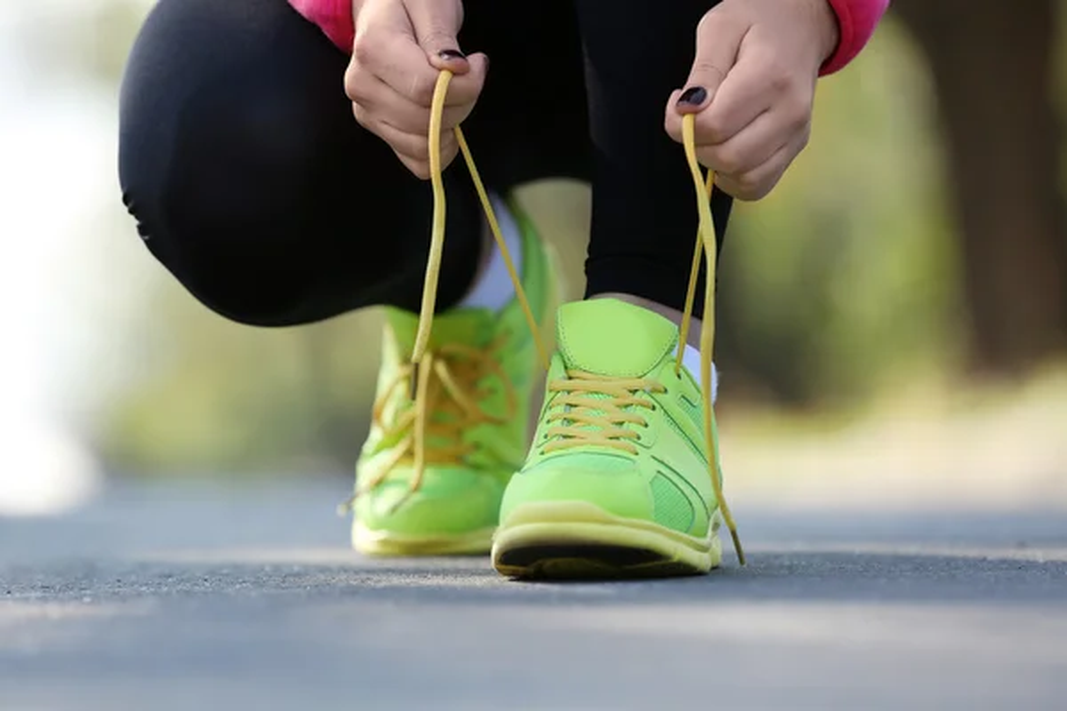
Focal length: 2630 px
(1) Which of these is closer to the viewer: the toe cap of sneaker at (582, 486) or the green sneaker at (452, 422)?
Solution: toe cap of sneaker
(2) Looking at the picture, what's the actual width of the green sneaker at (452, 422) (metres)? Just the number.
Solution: 0.090
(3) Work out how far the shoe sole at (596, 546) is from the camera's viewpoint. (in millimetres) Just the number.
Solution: 1165
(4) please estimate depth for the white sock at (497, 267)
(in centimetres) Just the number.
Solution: 151.8
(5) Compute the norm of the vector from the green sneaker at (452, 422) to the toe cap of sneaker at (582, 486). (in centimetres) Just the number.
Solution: 33.3
